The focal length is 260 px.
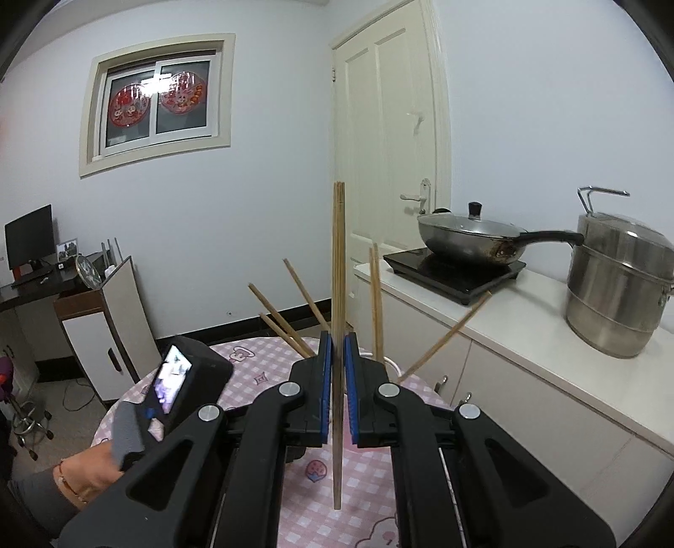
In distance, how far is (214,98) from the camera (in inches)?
49.21

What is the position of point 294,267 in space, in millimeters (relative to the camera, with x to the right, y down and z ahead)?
(-292, -52, 1810)

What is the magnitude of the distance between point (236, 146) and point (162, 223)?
65.0cm

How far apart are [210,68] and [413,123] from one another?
4.466ft

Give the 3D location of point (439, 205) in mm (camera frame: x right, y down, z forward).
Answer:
(426, -281, 983)

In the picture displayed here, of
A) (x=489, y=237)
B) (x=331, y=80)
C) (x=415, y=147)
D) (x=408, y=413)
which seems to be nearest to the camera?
(x=408, y=413)

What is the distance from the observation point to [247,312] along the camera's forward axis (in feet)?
5.693

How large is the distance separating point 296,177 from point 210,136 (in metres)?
0.638

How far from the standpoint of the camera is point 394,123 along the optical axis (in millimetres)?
1094

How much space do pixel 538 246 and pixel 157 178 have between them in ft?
6.136

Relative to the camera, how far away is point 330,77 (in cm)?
146.9

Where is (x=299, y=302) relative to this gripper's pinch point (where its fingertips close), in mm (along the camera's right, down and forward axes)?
(-270, 174, 1787)

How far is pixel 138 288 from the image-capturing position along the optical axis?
1306 mm

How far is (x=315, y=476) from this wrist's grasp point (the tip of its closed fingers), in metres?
0.232

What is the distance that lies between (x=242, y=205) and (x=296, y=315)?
0.887 m

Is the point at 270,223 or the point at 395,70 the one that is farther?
the point at 270,223

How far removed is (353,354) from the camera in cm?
10.0

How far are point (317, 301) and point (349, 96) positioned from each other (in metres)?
1.473

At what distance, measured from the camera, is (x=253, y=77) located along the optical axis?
1.259 meters

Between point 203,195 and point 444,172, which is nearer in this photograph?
point 444,172

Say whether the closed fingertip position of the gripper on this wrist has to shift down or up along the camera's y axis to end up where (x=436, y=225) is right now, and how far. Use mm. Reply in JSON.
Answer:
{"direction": "up", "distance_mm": 152}

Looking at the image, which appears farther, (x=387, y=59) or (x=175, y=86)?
(x=175, y=86)

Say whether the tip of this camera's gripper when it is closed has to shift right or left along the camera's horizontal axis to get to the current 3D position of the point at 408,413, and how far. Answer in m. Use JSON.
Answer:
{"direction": "right", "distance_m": 0.021}

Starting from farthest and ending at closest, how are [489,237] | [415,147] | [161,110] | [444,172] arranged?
[161,110], [415,147], [444,172], [489,237]

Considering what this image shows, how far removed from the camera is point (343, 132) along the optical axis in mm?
1471

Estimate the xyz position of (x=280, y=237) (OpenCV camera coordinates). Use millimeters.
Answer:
(-367, -246, 1696)

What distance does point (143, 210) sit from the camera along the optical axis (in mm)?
1217
